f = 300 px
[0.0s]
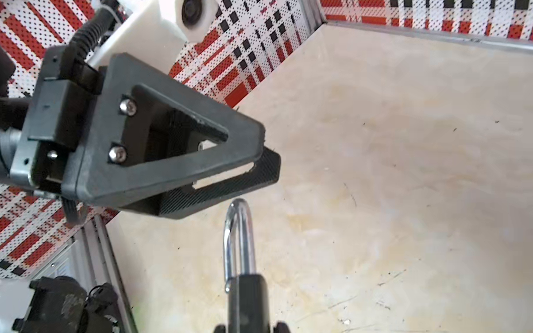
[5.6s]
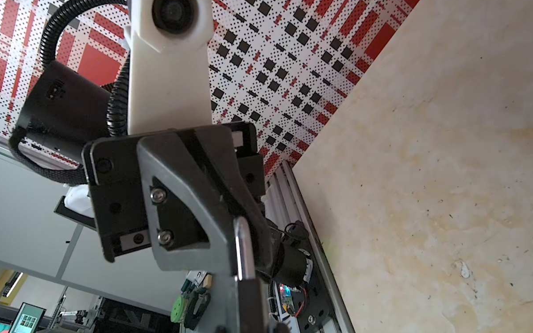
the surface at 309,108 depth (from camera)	735 millimetres
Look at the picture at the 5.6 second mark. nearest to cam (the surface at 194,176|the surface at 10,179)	the surface at 194,176
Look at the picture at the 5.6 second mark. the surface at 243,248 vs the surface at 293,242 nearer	the surface at 243,248
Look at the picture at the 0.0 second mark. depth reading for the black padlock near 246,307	83 millimetres
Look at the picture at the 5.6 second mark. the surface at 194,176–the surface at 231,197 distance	19 millimetres
